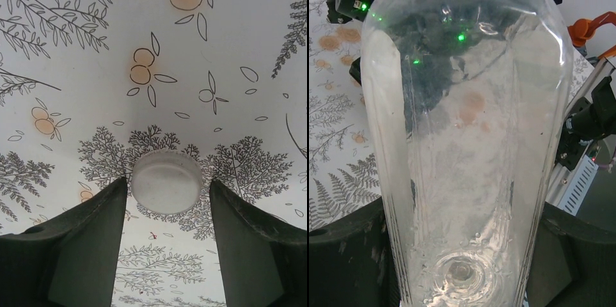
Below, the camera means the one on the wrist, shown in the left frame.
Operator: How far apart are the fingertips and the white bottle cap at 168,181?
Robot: Approximately 0.013 m.
